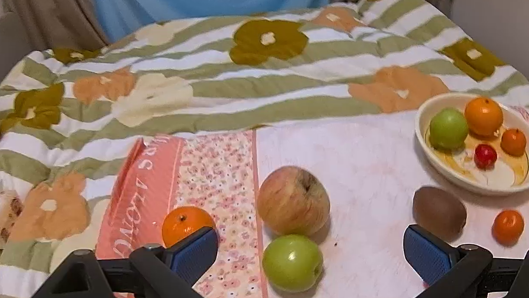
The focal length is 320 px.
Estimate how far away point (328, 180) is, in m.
0.393
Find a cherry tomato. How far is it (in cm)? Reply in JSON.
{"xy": [509, 224], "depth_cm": 30.0}
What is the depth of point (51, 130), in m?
0.735
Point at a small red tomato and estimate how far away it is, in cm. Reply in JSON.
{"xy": [485, 154], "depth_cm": 37.8}
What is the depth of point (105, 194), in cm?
63.4
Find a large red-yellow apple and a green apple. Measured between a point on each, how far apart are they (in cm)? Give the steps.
Large red-yellow apple: pixel (293, 203), depth ≈ 29.2 cm
Green apple: pixel (293, 261), depth ≈ 26.9 cm
Offset across the image ≈ 4.8 cm
Depth offset = 29.2 − 26.9 = 2.3 cm
Total distance = √(offset across the image² + depth offset²) = √(4.8² + 2.3²) = 5.3 cm
